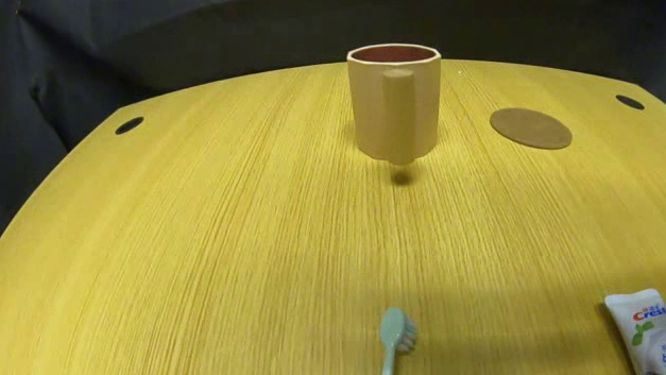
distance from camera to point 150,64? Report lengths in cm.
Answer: It's roughly 62.9cm from the lens.
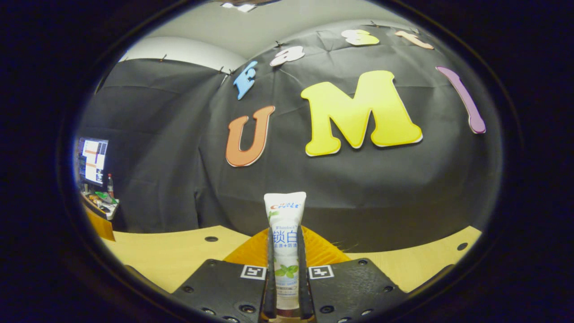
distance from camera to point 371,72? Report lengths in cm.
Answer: It's roughly 33.6cm from the lens.
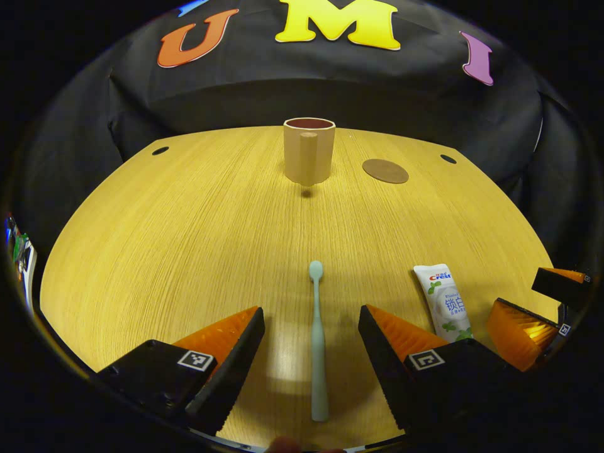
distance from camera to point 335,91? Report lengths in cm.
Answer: It's roughly 41.7cm from the lens.
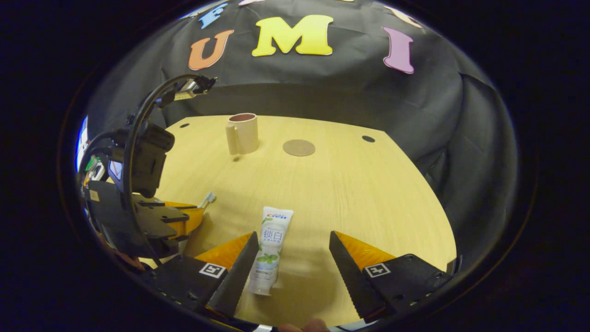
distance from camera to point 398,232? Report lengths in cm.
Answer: It's roughly 20.0cm from the lens.
